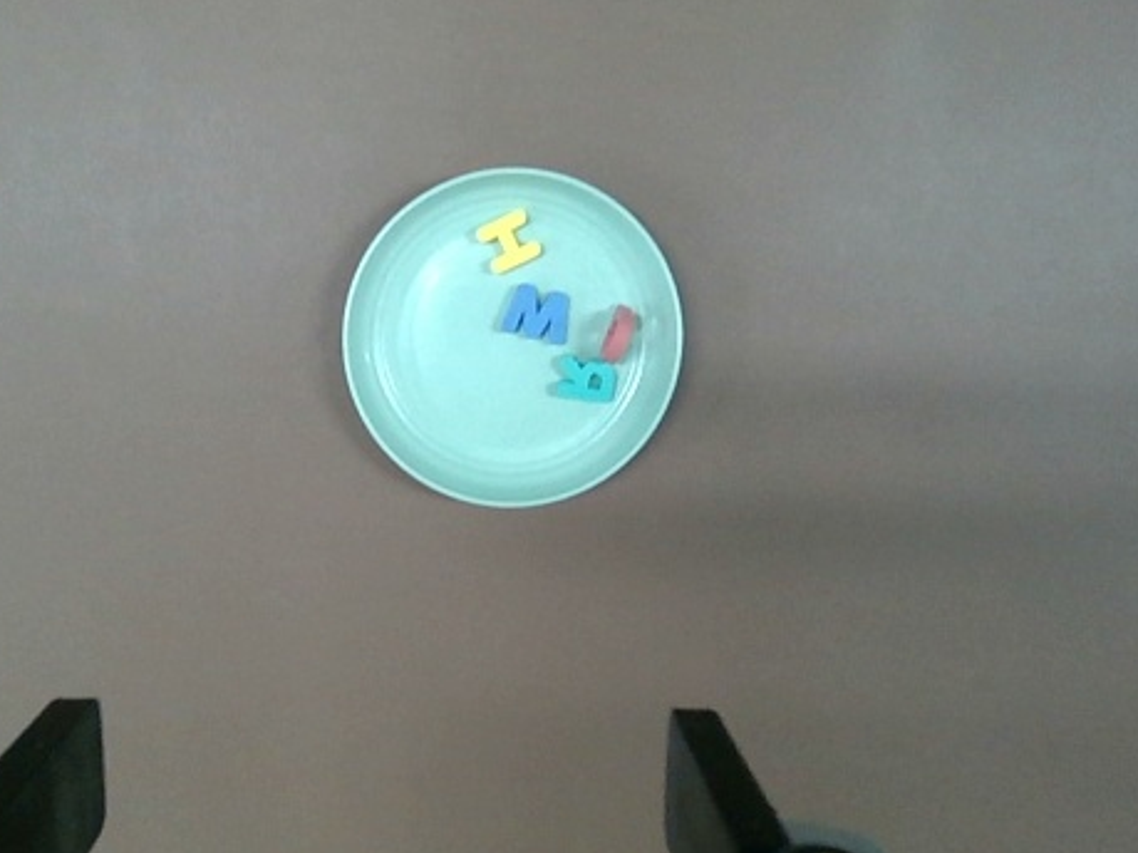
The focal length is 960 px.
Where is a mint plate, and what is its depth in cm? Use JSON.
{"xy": [440, 410], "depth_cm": 59.3}
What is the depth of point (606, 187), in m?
0.582
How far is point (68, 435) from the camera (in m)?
0.598
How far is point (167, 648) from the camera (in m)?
0.614
